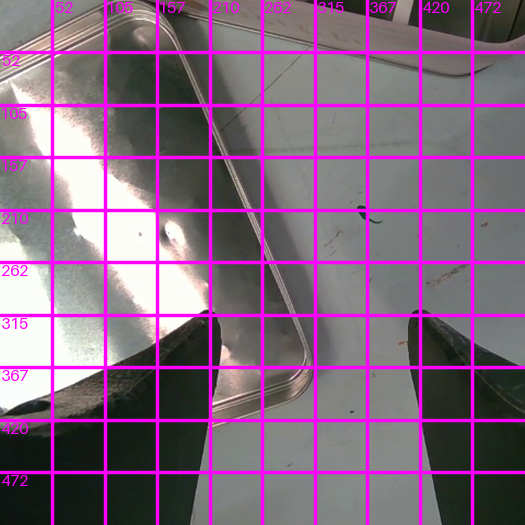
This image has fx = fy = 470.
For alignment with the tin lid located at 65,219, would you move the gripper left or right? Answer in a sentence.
In the photo, the tin lid located at 65,219 is found to the left of the gripper.
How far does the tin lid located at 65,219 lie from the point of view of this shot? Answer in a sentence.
The tin lid located at 65,219 appears at a camera distance of 21.9 cm.
